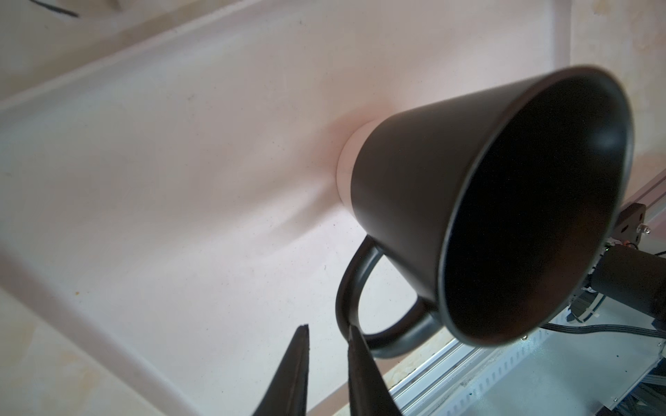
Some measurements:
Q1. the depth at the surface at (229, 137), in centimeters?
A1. 12.8 cm

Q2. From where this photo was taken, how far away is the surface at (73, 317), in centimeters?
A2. 12.7 cm

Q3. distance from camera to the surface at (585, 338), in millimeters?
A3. 380 mm

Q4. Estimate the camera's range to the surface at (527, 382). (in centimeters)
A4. 35.0 cm

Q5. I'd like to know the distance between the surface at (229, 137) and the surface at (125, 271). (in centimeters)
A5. 9.0 cm

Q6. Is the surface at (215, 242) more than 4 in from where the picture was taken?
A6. yes

